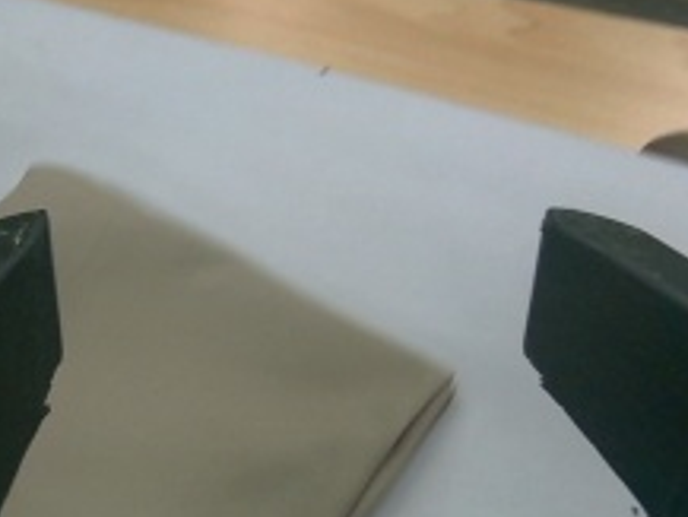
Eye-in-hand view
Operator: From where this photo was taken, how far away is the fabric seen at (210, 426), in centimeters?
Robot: Its depth is about 20.9 cm.
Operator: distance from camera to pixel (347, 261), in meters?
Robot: 0.246 m, roughly.
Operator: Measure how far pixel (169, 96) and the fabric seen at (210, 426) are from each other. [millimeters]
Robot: Around 159 mm.
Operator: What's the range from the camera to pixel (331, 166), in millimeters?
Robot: Estimated at 272 mm.
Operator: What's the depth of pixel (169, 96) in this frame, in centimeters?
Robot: Close to 30.1 cm.
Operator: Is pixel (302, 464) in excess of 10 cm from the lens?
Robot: Yes
